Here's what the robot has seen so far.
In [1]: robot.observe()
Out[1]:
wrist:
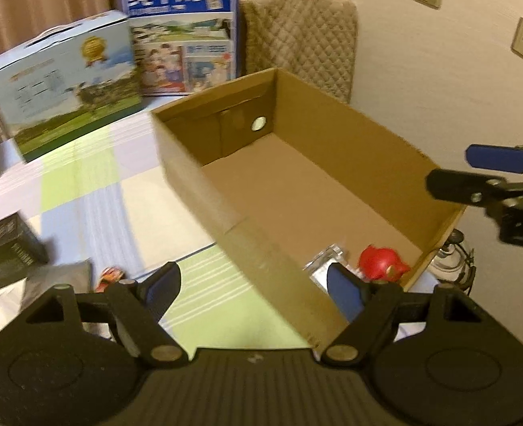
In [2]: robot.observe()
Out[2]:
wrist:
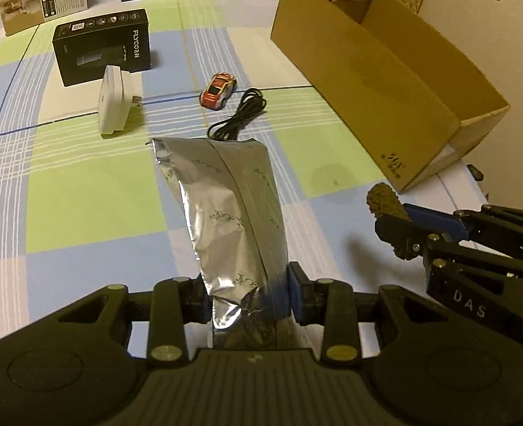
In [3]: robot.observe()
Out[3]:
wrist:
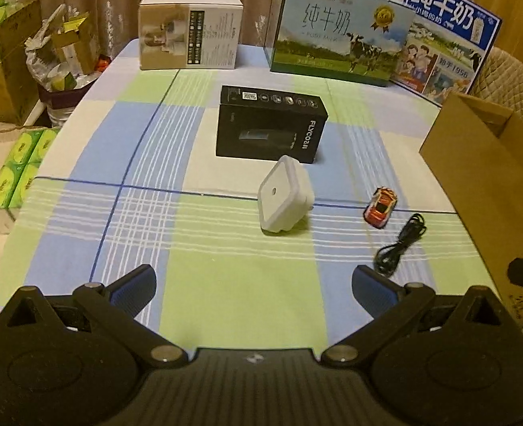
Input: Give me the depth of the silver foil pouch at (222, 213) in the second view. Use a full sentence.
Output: The camera is separated from the silver foil pouch at (222, 213) in the second view by 129 millimeters.
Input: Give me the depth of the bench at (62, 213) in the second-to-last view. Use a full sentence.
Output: The bench at (62, 213) in the second-to-last view is at a depth of 251 millimeters.
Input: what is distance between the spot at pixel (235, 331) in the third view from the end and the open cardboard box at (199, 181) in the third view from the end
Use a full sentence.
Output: The spot at pixel (235, 331) in the third view from the end and the open cardboard box at (199, 181) in the third view from the end sit about 162 millimeters from each other.
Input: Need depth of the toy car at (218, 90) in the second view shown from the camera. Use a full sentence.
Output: In camera coordinates, the toy car at (218, 90) in the second view shown has a depth of 347 millimeters.
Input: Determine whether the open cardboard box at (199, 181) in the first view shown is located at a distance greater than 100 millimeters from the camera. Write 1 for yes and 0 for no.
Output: 1
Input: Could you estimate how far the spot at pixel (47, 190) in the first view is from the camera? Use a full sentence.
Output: Measured from the camera, the spot at pixel (47, 190) in the first view is 412 millimeters away.
